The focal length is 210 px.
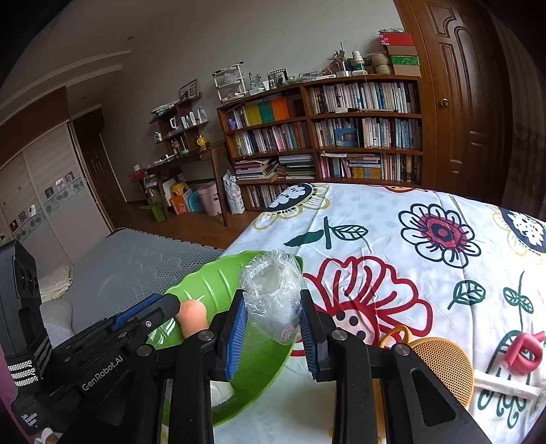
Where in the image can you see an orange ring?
(396, 333)

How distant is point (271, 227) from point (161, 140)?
2495 millimetres

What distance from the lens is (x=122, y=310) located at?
72.5 centimetres

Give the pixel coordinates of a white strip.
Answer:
(504,382)

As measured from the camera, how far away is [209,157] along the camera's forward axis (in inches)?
64.86

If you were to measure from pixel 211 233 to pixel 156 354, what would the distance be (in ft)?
6.253

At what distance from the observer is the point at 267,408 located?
14.8cm

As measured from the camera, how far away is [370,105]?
1.066m

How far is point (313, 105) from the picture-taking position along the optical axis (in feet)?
4.109

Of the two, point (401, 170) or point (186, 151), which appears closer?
point (401, 170)

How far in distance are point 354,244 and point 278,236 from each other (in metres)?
0.126

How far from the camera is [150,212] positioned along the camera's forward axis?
2908 millimetres

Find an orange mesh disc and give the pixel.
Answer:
(443, 368)

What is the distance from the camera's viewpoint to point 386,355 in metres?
0.068

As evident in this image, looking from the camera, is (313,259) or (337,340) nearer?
(337,340)

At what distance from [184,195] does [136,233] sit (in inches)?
44.48

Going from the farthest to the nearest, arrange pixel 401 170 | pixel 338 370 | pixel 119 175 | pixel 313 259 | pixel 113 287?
pixel 119 175 → pixel 401 170 → pixel 113 287 → pixel 313 259 → pixel 338 370

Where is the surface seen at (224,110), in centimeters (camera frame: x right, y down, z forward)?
(-43.6, -113.1, 154.5)

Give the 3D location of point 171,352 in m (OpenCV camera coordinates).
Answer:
(-0.042, 0.046, 0.070)

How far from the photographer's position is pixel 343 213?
1.172 feet
